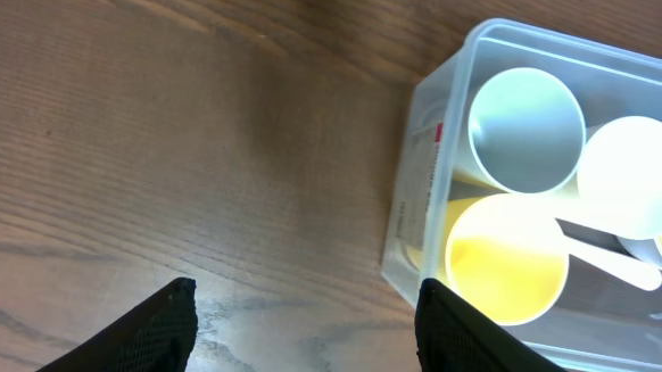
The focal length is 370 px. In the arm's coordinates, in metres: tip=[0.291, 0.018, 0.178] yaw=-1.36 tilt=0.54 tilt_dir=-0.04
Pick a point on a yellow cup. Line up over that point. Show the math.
Yellow cup: pixel (504, 267)
Going straight down, the gripper lands at: (261, 229)
Gap right in the image: about 0.156 m
Gap up in the image: about -0.021 m
Image right, in the arm's axes = (cos(yaw), sin(yaw)) = (cos(-1.36), sin(-1.36)) = (0.209, -0.978)
Image up, in the arm's axes = (-sin(yaw), cos(yaw)) = (0.978, 0.209)
Move = gap right * image right + gap up * image up = 0.156 * (0.209, -0.978) + (-0.021) * (0.978, 0.209) = (0.012, -0.157) m
Goal = tip + move = (0.291, 0.018) + (0.012, -0.157) = (0.303, -0.139) m
Distance to move = sqrt(0.012^2 + (-0.157)^2) = 0.157 m
Already lined up (within 0.02 m)? 0.157 >= 0.02, so no
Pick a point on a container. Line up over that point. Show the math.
Container: pixel (597, 333)
Going straight down, the gripper lands at: (261, 229)
Gap right in the image: about 0.287 m
Gap up in the image: about -0.091 m
Image right, in the arm's axes = (cos(yaw), sin(yaw)) = (cos(-1.36), sin(-1.36)) = (0.209, -0.978)
Image up, in the arm's axes = (-sin(yaw), cos(yaw)) = (0.978, 0.209)
Move = gap right * image right + gap up * image up = 0.287 * (0.209, -0.978) + (-0.091) * (0.978, 0.209) = (-0.029, -0.300) m
Goal = tip + move = (0.291, 0.018) + (-0.029, -0.300) = (0.262, -0.282) m
Distance to move = sqrt((-0.029)^2 + (-0.300)^2) = 0.301 m
Already lined up (within 0.02 m)? 0.301 >= 0.02, so no
